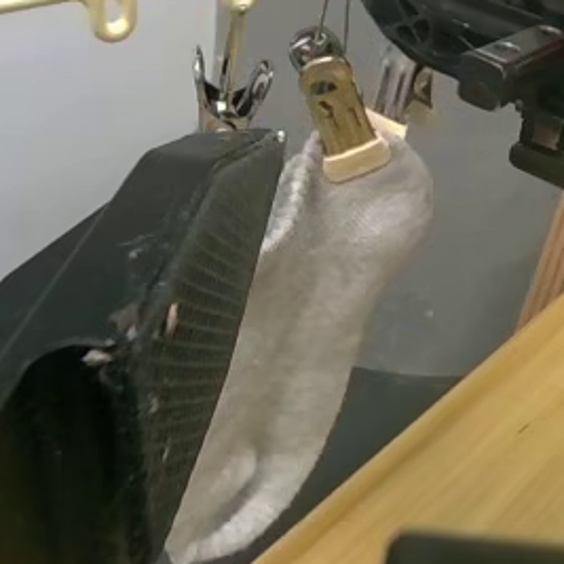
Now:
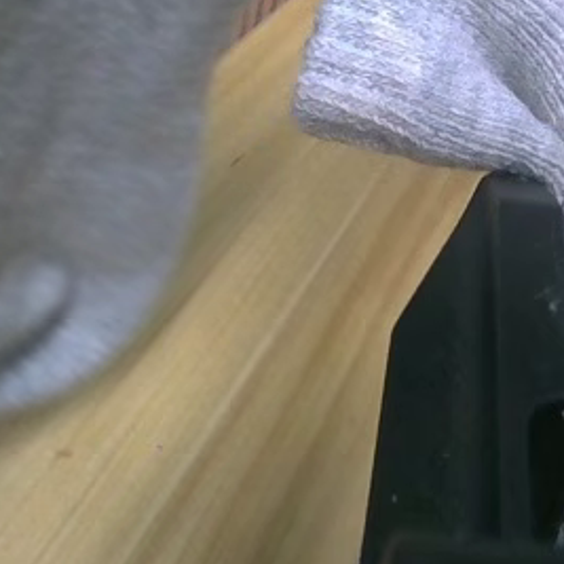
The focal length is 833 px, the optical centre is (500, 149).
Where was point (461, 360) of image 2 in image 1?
on the gripper
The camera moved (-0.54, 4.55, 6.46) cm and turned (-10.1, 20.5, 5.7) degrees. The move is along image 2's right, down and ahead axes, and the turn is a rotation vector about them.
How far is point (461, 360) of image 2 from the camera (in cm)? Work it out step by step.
Same point in image 1: it moves with the camera, so can't triangulate
Depth ≈ 6.4 cm
